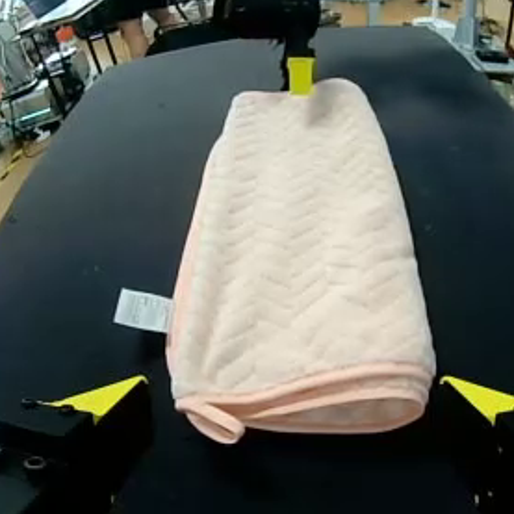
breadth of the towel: 16.4 cm.
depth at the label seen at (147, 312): 27.5 cm.
